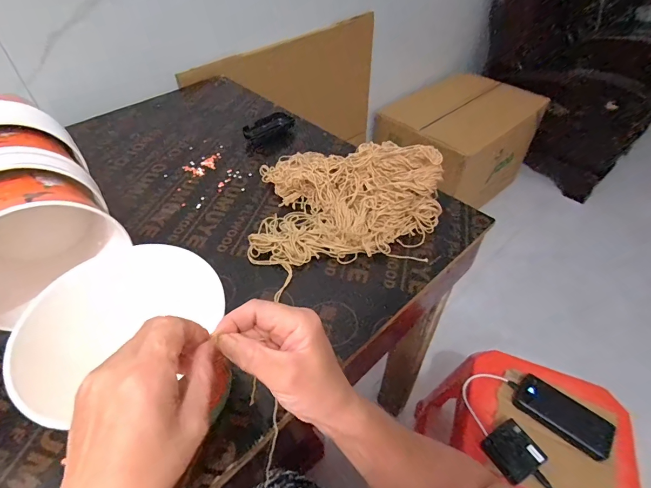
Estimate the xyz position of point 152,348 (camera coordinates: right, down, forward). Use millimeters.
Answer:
(-103, 62, 211)

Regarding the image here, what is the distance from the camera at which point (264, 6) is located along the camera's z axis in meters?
2.09

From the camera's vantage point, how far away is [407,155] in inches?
22.06

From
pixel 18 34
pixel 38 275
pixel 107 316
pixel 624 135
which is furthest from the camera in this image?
pixel 624 135

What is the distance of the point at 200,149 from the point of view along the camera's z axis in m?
0.73

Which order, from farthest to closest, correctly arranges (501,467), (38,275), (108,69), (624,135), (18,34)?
(624,135) → (108,69) → (18,34) → (501,467) → (38,275)

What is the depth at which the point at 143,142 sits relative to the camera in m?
0.74

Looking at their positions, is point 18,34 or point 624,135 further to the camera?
point 624,135

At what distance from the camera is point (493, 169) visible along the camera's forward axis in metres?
1.57

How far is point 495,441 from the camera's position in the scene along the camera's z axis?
63.5 centimetres

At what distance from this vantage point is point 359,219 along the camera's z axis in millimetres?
529

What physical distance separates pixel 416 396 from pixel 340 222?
3.278ft

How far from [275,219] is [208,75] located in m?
0.61

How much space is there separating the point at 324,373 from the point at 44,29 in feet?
2.97

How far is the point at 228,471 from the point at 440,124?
169.8 cm

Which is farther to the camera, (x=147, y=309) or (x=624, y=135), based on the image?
(x=624, y=135)

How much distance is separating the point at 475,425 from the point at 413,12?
66.71 inches

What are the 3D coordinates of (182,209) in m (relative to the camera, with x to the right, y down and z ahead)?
(-0.237, -0.057, 0.590)

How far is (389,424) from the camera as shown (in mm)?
310

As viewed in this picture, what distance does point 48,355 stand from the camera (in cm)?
27.2

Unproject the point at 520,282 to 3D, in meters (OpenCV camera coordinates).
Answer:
(0.897, 0.178, 1.681)

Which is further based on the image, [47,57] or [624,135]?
[624,135]

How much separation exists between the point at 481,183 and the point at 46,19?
155.7cm
